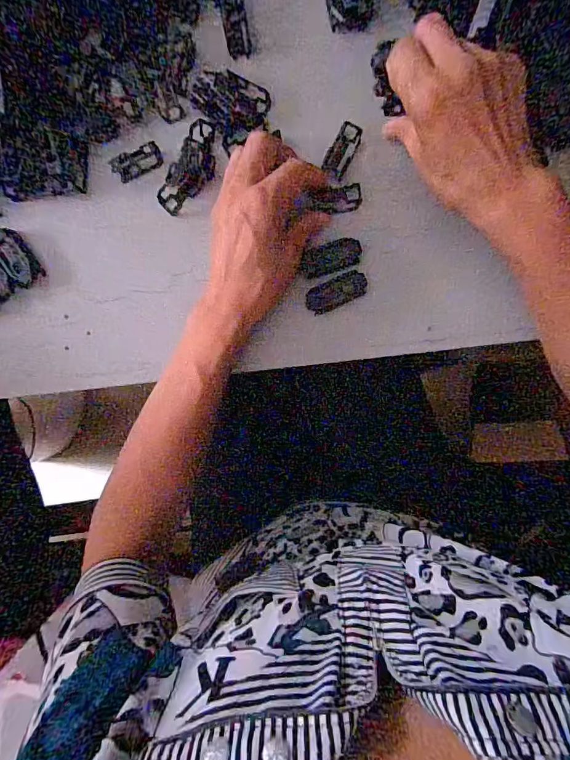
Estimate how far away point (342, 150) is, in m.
0.309
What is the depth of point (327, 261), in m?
0.312
